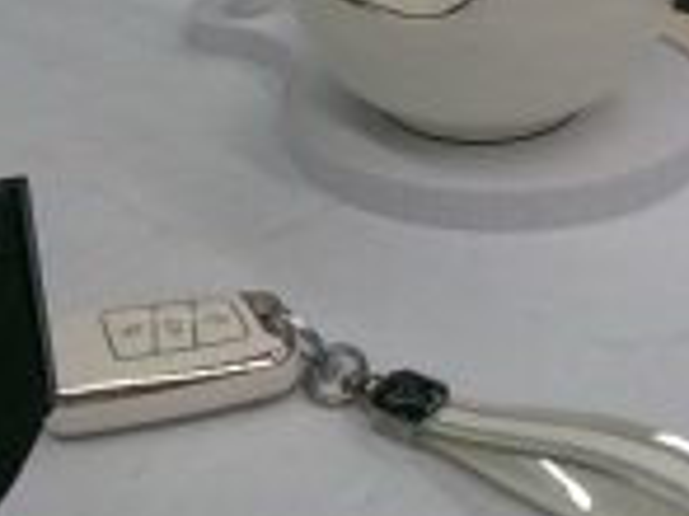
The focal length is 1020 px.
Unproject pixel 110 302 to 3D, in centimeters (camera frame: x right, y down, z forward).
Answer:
(-6.9, 1.3, 31.1)

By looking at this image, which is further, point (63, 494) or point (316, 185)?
point (316, 185)

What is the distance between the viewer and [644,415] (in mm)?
252

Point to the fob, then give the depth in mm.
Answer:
[161,358], 261 mm

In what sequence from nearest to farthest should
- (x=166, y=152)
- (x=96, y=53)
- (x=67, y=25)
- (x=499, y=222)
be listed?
1. (x=499, y=222)
2. (x=166, y=152)
3. (x=96, y=53)
4. (x=67, y=25)

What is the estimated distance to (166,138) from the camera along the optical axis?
1.307 feet

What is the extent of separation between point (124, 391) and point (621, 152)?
0.179 m

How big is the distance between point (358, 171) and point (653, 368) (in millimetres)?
122

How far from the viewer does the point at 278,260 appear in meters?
0.323

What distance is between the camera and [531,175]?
12.79 inches

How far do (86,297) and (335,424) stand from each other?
96 mm

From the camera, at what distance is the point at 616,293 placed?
29.5 centimetres

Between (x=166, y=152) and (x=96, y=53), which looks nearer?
(x=166, y=152)

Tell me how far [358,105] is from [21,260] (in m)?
0.294

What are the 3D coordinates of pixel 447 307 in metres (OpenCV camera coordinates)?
(0.030, 0.014, 0.296)

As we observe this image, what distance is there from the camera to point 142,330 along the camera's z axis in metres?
0.270

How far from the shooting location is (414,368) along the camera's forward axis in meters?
0.275

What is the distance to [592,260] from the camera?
0.309 m
